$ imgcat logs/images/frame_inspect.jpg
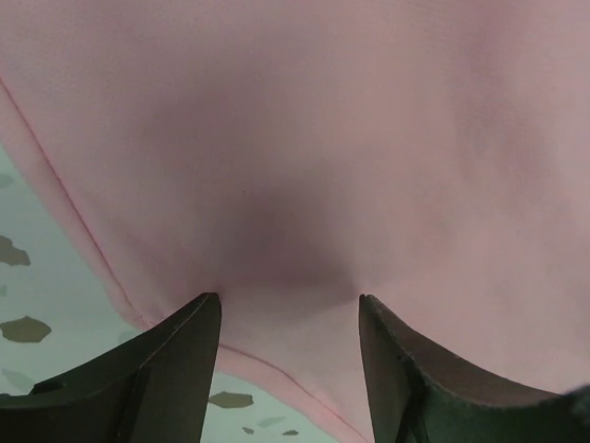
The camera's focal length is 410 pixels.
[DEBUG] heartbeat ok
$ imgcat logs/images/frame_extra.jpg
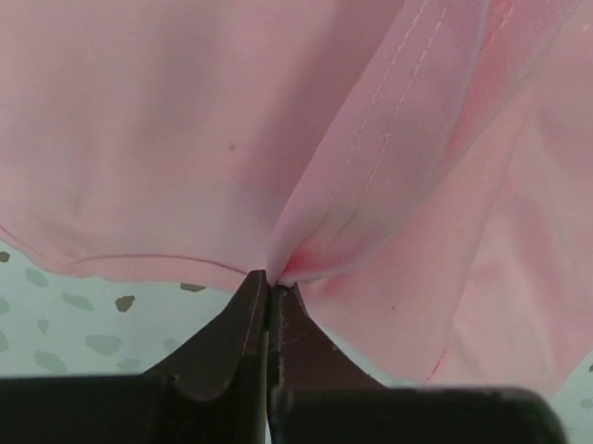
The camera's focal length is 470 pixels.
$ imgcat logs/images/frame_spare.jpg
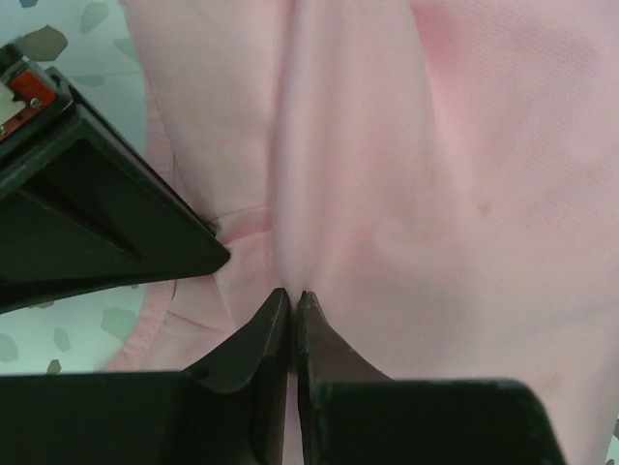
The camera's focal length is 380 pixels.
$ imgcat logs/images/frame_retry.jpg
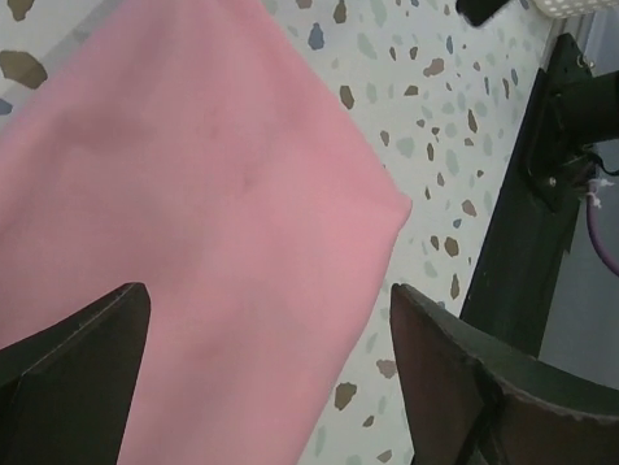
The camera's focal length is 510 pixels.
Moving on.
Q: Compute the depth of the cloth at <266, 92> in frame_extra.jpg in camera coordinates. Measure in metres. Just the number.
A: 0.165
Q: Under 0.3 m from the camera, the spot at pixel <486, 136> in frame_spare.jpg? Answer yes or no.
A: Yes.
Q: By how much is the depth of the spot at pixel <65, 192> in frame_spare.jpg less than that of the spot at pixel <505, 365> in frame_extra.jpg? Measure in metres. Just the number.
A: 0.110
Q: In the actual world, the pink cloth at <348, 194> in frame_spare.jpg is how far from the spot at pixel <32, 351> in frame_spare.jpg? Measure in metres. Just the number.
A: 0.164
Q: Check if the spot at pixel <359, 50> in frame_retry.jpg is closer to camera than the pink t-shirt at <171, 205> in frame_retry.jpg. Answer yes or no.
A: No.
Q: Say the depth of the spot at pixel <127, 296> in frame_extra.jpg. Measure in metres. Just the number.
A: 0.220
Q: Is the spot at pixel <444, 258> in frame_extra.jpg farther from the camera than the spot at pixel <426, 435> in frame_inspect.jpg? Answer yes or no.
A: Yes.
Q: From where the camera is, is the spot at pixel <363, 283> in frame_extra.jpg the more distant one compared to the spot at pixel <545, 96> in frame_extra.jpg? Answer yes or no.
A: Yes.
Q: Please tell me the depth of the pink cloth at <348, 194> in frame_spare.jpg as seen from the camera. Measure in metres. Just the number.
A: 0.152
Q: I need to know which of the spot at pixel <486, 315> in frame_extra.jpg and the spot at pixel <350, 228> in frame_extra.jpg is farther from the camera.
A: spot at pixel <486, 315> in frame_extra.jpg
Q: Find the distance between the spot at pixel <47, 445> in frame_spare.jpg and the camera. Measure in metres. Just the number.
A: 0.030
